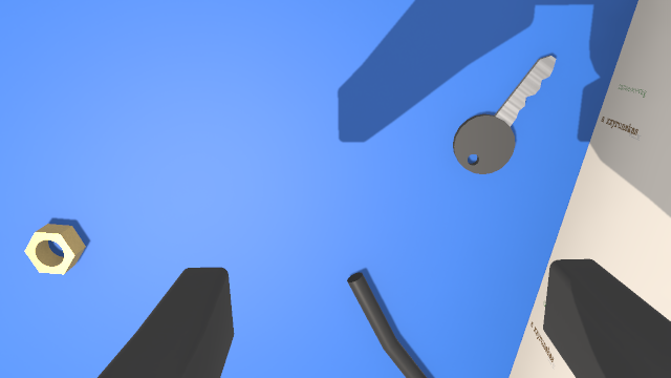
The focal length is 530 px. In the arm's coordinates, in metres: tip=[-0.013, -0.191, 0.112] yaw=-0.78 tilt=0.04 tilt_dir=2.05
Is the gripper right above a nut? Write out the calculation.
Nut: pixel (47, 255)
Going straight down, the gripper lands at: (375, 185)
Offset right in the picture ~ -0.122 m
Offset up in the picture ~ -0.026 m
Picture right, in the arm's axes = (cos(yaw), sin(yaw)) = (cos(-0.78), sin(-0.78)) = (0.711, -0.703)
Picture up, in the arm's axes = (-sin(yaw), cos(yaw)) = (0.703, 0.711)
Move = offset right * picture right + offset up * picture up = -0.122 * (0.711, -0.703) + (-0.026) * (0.703, 0.711) = (-0.105, 0.067) m
New position = tip + move = (-0.013, -0.191) + (-0.105, 0.067) = (-0.118, -0.124) m
Distance to move = sqrt((-0.105)**2 + 0.067**2) = 0.125 m
Lined up (within 0.02 m)? 0.125 >= 0.02, so no
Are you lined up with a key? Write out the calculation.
Key: pixel (497, 128)
Going straight down, the gripper lands at: (375, 185)
Offset right in the picture ~ 0.040 m
Offset up in the picture ~ 0.020 m
Picture right, in the arm's axes = (cos(yaw), sin(yaw)) = (cos(-0.78), sin(-0.78)) = (0.711, -0.703)
Picture up, in the arm's axes = (-sin(yaw), cos(yaw)) = (0.703, 0.711)
Move = offset right * picture right + offset up * picture up = 0.040 * (0.711, -0.703) + 0.020 * (0.703, 0.711) = (0.042, -0.014) m
New position = tip + move = (-0.013, -0.191) + (0.042, -0.014) = (0.029, -0.205) m
Distance to move = sqrt(0.042**2 + (-0.014)**2) = 0.044 m
Lined up (within 0.02 m)? 0.044 >= 0.02, so no
